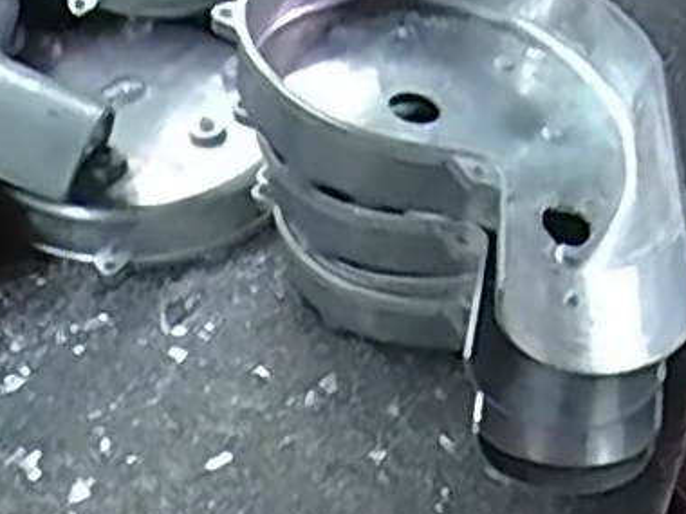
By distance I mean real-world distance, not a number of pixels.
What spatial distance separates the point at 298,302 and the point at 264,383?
0.041 m

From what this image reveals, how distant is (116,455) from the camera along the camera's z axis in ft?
1.383

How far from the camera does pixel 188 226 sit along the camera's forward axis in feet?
1.579

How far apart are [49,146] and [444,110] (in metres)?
0.147

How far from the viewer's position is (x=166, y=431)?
428 millimetres

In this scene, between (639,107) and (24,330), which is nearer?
(639,107)

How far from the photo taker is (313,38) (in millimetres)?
438

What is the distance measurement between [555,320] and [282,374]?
0.423 ft

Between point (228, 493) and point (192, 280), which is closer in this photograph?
point (228, 493)

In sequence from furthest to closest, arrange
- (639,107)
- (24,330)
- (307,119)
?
(24,330)
(639,107)
(307,119)

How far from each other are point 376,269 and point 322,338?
5.6cm

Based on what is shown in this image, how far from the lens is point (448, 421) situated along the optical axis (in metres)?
0.424

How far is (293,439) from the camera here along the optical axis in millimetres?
423

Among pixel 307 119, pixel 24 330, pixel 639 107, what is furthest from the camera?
pixel 24 330

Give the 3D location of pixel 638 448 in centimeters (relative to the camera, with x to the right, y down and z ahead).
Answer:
(9.6, 6.2, 36.9)

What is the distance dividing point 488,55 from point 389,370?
129 mm

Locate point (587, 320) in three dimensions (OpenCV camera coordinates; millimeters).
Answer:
(77, 20, 358)

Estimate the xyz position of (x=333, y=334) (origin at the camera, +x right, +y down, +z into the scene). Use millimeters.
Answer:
(-4, 31, 454)

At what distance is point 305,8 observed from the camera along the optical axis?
43.7cm

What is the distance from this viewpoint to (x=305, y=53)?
0.436m

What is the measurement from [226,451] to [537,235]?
0.452 feet

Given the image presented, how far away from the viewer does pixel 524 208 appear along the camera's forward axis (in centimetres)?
38.9

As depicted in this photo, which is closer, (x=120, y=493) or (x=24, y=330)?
(x=120, y=493)
